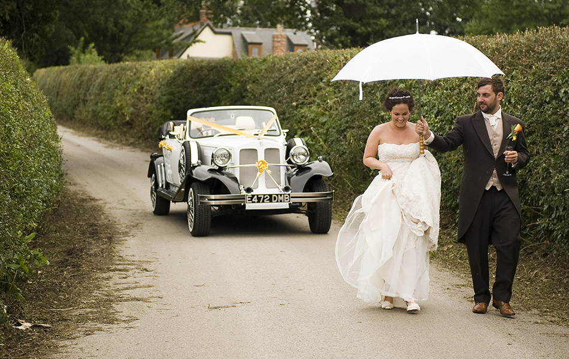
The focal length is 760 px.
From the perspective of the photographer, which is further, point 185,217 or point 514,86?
point 185,217

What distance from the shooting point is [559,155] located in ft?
26.0

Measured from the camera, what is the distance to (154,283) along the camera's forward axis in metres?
7.86

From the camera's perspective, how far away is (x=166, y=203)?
1282 centimetres

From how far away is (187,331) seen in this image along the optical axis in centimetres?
607

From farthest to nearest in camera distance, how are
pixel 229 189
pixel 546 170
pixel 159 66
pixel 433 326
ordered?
pixel 159 66, pixel 229 189, pixel 546 170, pixel 433 326

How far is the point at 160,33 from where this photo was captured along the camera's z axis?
56.1 metres

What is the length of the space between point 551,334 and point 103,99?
30097 mm

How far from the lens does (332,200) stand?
10.8 meters

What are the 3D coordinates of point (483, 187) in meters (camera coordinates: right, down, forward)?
(1.71, 0.07, 6.57)

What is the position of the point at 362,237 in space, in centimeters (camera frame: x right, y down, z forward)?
(70, 52, 684)

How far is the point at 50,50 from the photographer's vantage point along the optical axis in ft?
172

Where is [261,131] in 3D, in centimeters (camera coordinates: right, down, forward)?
(-36, -75, 1194)

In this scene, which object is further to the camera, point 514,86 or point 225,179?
point 225,179

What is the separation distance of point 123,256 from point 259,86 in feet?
35.4

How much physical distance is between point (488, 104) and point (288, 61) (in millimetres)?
11360

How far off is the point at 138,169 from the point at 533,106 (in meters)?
13.9

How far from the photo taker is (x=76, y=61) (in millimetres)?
47000

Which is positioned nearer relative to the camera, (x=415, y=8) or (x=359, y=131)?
(x=359, y=131)

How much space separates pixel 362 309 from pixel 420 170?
133 centimetres

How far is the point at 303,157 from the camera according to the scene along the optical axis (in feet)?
37.1

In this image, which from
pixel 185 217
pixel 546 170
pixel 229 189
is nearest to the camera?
pixel 546 170

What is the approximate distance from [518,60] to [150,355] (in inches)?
232
